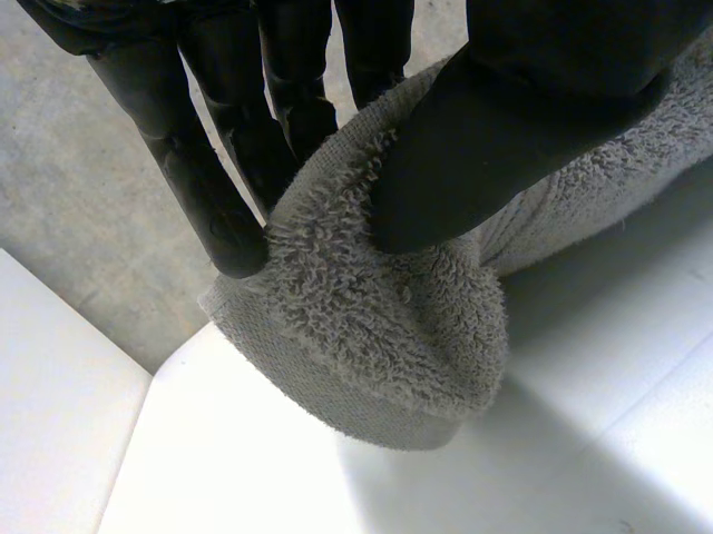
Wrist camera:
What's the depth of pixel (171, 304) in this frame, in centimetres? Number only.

63.9

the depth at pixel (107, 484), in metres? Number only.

0.428

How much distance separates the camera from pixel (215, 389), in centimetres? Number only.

45.5

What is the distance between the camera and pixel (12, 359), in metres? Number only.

0.452

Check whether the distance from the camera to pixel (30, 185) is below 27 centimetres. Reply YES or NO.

NO

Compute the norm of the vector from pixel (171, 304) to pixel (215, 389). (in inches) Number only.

9.3

